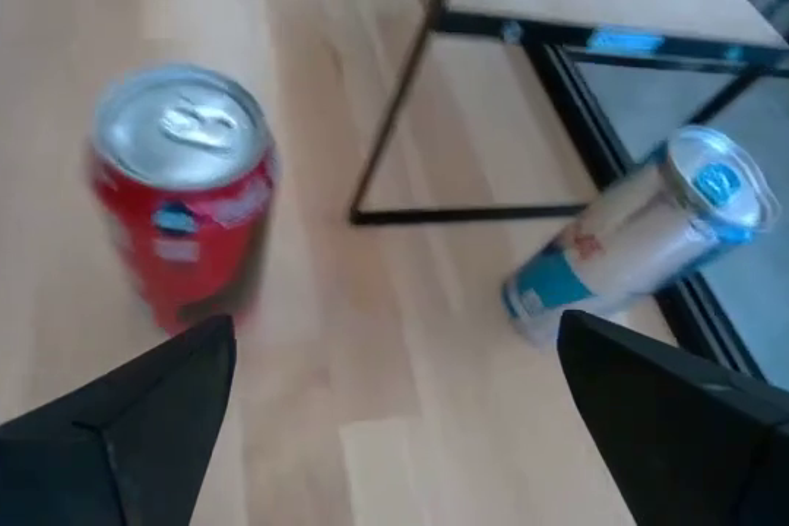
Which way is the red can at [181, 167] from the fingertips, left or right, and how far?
Left: 62 mm
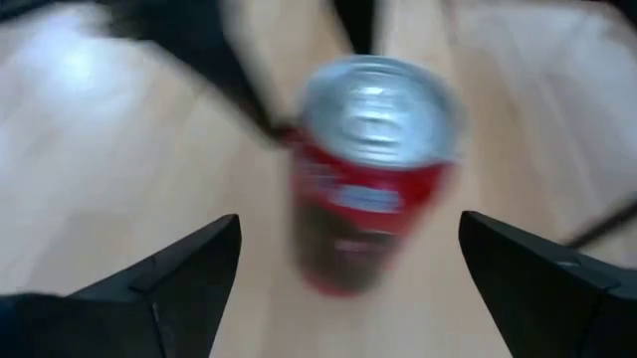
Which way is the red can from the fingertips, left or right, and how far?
Right: 9 mm
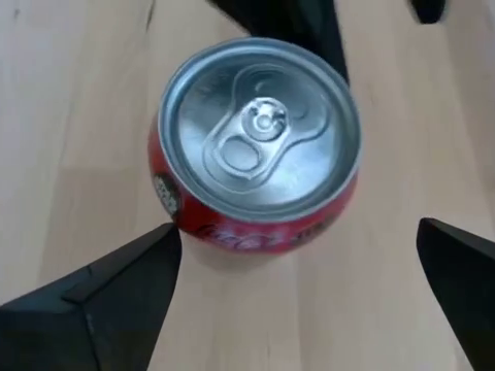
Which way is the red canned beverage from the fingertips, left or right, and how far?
Left: 15 mm
